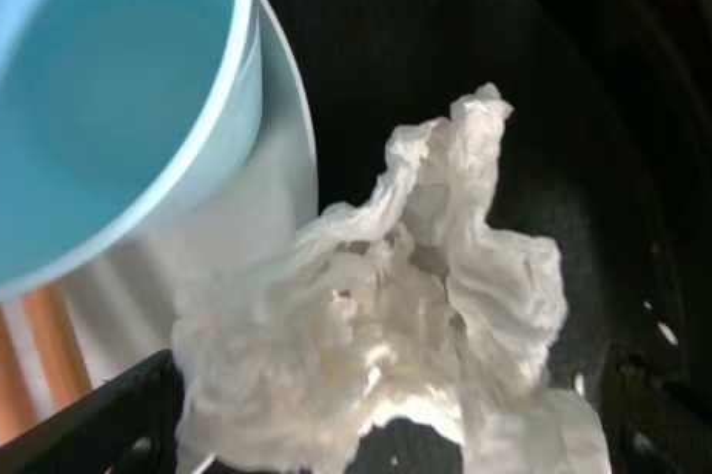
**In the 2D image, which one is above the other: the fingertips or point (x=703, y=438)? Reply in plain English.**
The fingertips appear above point (x=703, y=438) in the 2D image.

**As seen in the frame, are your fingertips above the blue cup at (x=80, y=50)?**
No.

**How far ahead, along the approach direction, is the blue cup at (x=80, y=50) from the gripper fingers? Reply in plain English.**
Approximately 6.9 centimetres.

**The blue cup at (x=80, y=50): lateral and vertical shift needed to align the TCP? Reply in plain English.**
I'd say 8.6 centimetres to the left and 4.9 centimetres up.

